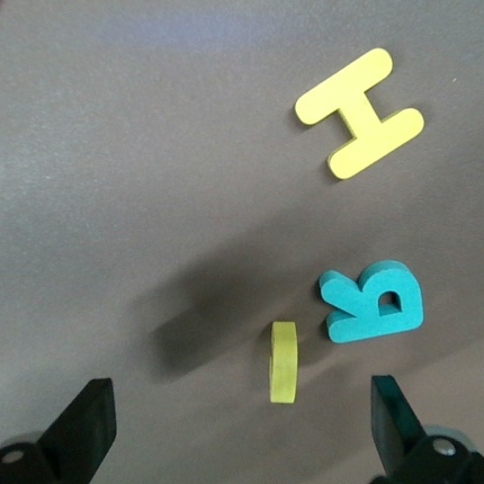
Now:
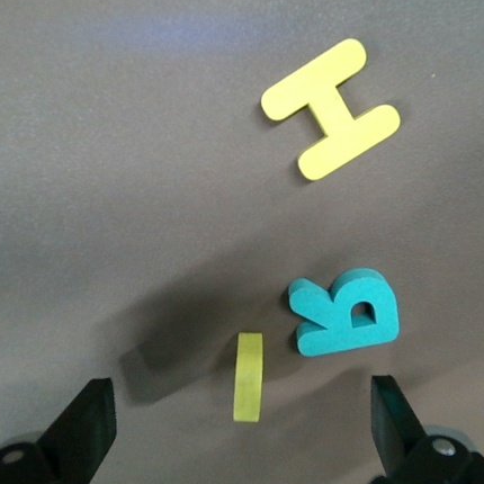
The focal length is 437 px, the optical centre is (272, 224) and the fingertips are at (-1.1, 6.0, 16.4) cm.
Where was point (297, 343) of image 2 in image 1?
[328, 331]
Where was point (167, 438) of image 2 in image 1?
[201, 416]
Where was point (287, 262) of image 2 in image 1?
[318, 255]
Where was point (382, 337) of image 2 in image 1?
[407, 324]
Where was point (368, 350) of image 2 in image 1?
[394, 337]
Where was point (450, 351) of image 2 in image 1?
[470, 338]
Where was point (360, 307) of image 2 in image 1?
[387, 297]
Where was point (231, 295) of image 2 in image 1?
[264, 285]
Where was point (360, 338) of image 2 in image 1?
[387, 325]
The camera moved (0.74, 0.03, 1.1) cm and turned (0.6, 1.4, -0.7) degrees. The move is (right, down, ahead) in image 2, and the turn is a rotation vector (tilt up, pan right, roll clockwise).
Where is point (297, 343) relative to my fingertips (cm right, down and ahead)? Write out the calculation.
Same point in image 1: (328, 331)
Lens distortion: small
With the camera's turn undone = (328, 331) rotated by (-0.6, -1.4, 0.7) degrees = (316, 336)
Shift in x = 316 - 297 = 19 px
Pixels from centre = 316 - 272 = 44 px
Depth = (focal length * move right - pixels from centre * move ahead) / shift = (437 * 0.74 - 44 * 1.1) / 19 = (323.38 - 48.4) / 19 = 274.98 / 19 = 14.5 cm
Right of the camera = (x - centre x) * depth / focal length = (297 - 272) * 14.5 / 437 = 0.8 cm
Down from the camera = (y - centre y) * depth / focal length = (343 - 224) * 14.5 / 437 = 3.9 cm
Offset = (right, down, depth) - fingertips = (0.8, 3.9, 14.5) - (-1.1, 6.0, 16.4) = (1.9, -2.1, -1.9) cm
Between the fingers? no
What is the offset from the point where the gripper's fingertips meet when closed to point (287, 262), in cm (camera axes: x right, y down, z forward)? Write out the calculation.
Same point in image 1: (318, 255)
Lens distortion: small
With the camera's turn undone = (318, 255) rotated by (-0.6, -1.4, 0.7) degrees = (307, 260)
Shift in x = 307 - 287 = 20 px
Pixels from centre = 307 - 272 = 35 px
Depth = (focal length * move right - pixels from centre * move ahead) / shift = (437 * 0.74 - 35 * 1.1) / 20 = (323.38 - 38.5) / 20 = 284.88 / 20 = 14.2 cm
Right of the camera = (x - centre x) * depth / focal length = (287 - 272) * 14.2 / 437 = 0.5 cm
Down from the camera = (y - centre y) * depth / focal length = (262 - 224) * 14.2 / 437 = 1.2 cm
Offset = (right, down, depth) - fingertips = (0.5, 1.2, 14.2) - (-1.1, 6.0, 16.4) = (1.6, -4.8, -2.2) cm
Between the fingers? no
